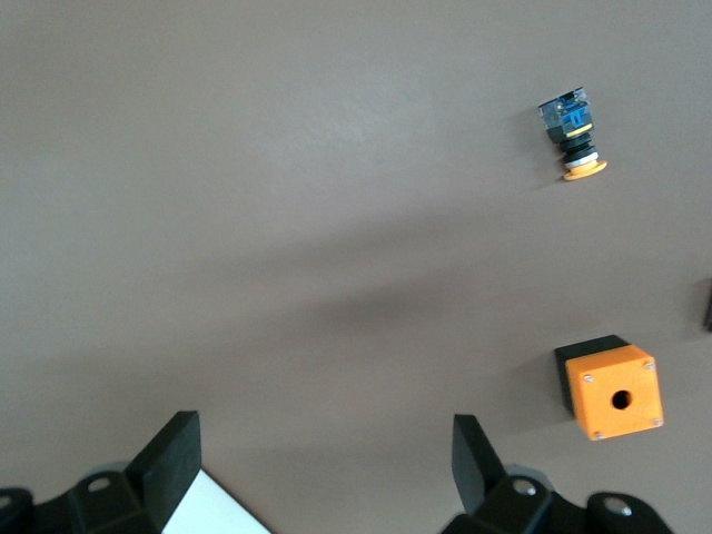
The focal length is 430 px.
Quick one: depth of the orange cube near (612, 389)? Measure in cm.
About 42.3 centimetres.
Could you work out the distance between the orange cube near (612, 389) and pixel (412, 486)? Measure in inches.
About 10.1 inches.
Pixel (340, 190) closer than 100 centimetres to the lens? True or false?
True.
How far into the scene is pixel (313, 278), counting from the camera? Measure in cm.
About 47.1 centimetres.
